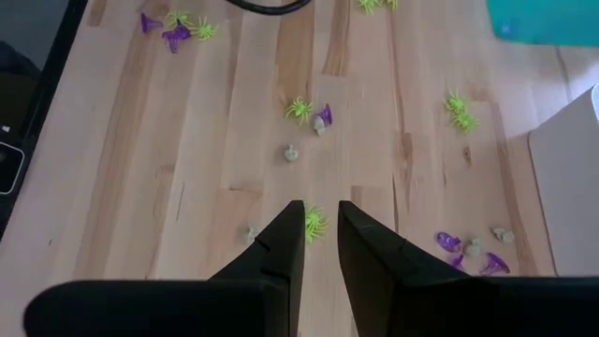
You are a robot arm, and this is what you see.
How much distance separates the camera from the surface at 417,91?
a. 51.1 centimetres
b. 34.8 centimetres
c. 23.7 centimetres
b
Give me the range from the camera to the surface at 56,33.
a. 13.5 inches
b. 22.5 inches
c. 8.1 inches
a
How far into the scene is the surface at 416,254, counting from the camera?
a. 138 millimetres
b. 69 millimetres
b
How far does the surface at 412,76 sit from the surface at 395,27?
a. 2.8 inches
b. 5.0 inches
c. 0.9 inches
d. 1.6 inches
a
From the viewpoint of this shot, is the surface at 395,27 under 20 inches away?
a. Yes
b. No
a
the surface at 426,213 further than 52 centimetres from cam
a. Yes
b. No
b
